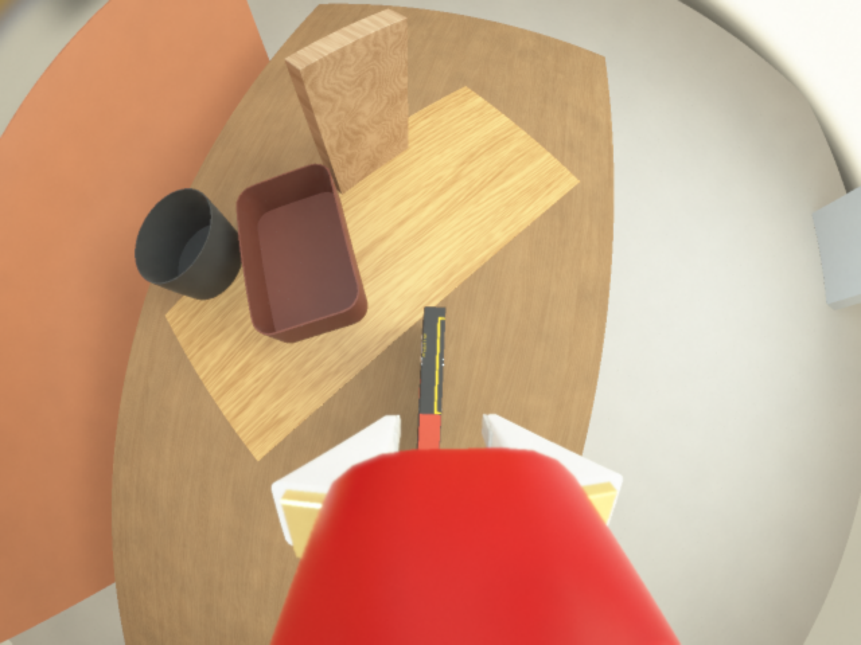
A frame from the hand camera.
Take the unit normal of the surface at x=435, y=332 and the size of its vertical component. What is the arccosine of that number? 0°
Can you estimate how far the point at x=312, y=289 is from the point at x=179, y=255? 25 cm
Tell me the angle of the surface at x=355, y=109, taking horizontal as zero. 90°
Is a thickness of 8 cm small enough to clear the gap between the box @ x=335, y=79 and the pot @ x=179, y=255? yes
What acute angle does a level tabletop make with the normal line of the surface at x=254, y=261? 0°
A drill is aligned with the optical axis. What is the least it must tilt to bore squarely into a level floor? 11°
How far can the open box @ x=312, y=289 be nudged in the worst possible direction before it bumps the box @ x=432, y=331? 7 cm
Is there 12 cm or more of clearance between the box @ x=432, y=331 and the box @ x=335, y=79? yes
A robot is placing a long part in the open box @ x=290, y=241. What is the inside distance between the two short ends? 21 cm
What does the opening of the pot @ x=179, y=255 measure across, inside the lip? 13 cm
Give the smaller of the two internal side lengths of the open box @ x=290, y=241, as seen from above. 13 cm
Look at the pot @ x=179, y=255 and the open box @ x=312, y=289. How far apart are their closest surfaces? 2 cm
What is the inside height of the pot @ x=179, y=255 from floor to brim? 10 cm
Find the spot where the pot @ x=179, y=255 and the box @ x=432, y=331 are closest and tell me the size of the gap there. 28 cm
